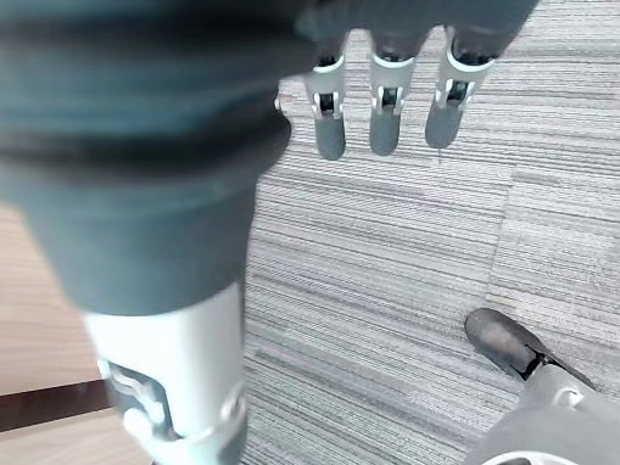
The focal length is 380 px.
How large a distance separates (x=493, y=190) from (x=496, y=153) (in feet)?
0.189

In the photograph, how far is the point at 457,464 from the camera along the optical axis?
0.552 meters

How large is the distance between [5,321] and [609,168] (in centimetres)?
80.2

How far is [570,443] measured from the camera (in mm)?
208

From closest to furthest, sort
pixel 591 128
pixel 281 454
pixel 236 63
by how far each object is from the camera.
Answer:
pixel 236 63 → pixel 591 128 → pixel 281 454

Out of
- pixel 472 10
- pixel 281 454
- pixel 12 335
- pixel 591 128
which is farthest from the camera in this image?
pixel 281 454

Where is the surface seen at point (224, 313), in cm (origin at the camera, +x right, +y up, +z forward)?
(-1.8, -1.7, 8.0)

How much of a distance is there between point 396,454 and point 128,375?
628 mm

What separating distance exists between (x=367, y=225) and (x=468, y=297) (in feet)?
0.657

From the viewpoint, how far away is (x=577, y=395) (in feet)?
1.203

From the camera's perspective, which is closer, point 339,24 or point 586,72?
point 339,24

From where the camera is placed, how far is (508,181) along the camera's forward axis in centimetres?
58.3

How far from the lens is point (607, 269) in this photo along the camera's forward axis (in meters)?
0.513

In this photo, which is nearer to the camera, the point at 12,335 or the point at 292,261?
the point at 12,335

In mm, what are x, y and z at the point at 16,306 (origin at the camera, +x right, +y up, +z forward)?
(-352, -89, 461)

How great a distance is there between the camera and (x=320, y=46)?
7.1 centimetres

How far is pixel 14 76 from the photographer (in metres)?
0.048

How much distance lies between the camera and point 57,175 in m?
0.054

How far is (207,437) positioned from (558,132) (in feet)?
2.109

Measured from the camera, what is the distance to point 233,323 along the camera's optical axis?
83 mm

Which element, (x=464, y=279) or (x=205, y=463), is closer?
(x=205, y=463)

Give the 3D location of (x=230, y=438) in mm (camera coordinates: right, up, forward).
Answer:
(-21, -55, 100)

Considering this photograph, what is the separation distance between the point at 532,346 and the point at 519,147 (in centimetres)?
29.1
